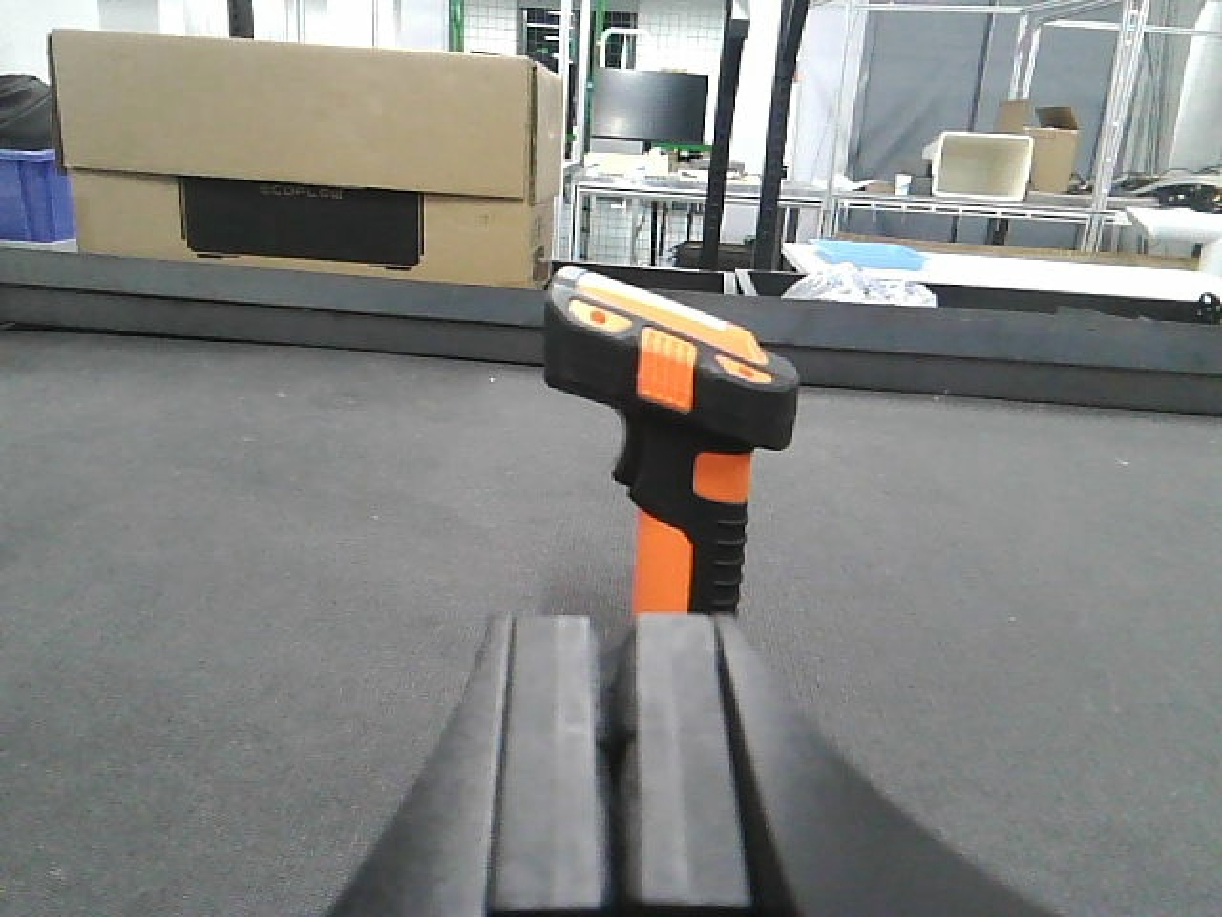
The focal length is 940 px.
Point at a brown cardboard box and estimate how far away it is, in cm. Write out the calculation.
Pixel: (354, 161)
Opposite edges: (60, 141), (557, 174)
Apparent span = √((557 - 60)² + (174 - 141)²) = 498 px
Actual span ≈ 48.8 cm
Distance = focal length · actual span / apparent span = 940 · 48.8 / 498 = 92.1 cm
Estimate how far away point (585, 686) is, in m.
0.101
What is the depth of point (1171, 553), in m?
0.592
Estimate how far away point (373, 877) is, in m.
0.074
